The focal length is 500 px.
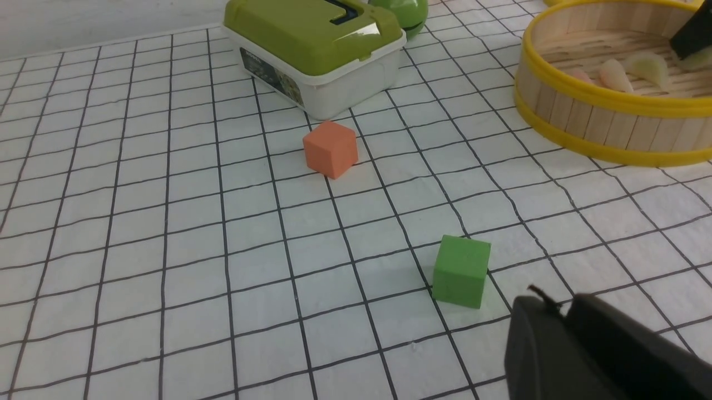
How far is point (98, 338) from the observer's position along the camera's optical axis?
36.0cm

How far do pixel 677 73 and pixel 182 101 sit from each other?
0.53 metres

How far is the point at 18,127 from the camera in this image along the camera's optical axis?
1.886 feet

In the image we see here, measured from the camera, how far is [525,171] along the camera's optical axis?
456 mm

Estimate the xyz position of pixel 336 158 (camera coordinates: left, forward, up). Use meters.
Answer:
(0.021, 0.457, 0.044)

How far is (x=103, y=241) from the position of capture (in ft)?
1.41

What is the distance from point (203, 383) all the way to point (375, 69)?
1.162ft

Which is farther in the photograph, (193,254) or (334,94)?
(334,94)

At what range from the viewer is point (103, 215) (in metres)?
0.46

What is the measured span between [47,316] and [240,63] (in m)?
0.37

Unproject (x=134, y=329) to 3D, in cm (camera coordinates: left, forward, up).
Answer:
(16.2, 36.3, -8.9)

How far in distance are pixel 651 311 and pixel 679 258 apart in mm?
60

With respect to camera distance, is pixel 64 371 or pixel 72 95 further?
pixel 72 95

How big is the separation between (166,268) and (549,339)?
14.28 inches

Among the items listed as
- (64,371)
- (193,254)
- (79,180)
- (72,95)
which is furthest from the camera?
(72,95)

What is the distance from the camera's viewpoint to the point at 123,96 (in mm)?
607

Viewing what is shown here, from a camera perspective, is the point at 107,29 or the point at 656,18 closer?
the point at 656,18

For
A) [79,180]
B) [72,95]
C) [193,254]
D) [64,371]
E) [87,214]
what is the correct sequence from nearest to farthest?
[64,371] → [193,254] → [87,214] → [79,180] → [72,95]

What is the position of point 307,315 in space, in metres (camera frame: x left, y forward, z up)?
(0.037, 0.360, -0.079)

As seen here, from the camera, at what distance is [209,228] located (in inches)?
17.05

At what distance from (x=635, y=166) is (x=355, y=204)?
0.829ft

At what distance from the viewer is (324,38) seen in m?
0.48

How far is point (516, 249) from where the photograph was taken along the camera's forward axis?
39.1 cm
